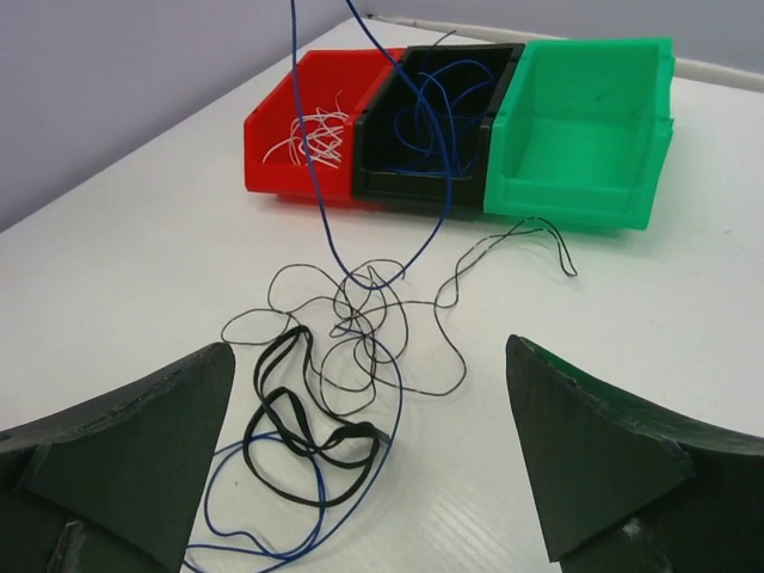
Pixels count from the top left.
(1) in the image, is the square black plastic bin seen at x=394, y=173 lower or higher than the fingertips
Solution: higher
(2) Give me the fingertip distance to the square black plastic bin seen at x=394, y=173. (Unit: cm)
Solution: ~28.0 centimeters
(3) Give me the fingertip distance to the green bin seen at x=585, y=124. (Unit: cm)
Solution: ~41.6 centimeters
